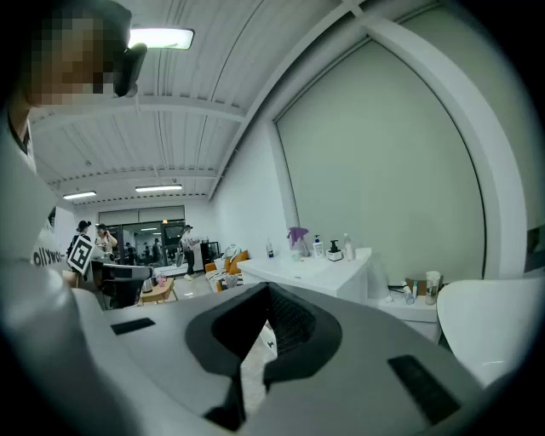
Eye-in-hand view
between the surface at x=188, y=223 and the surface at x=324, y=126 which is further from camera the surface at x=188, y=223
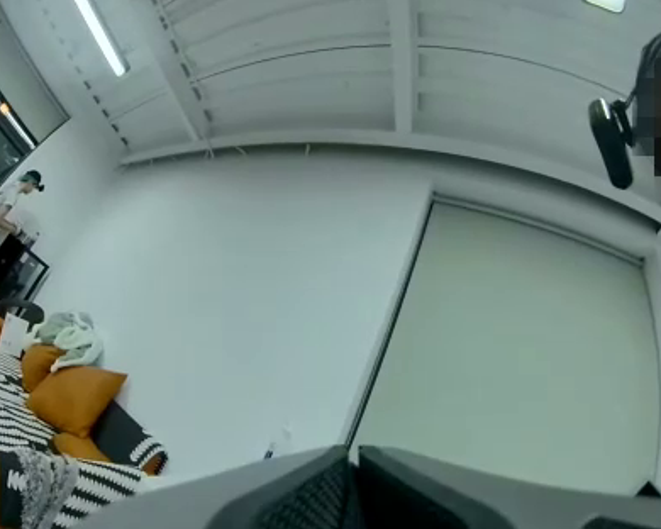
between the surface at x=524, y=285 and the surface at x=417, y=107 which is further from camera the surface at x=417, y=107
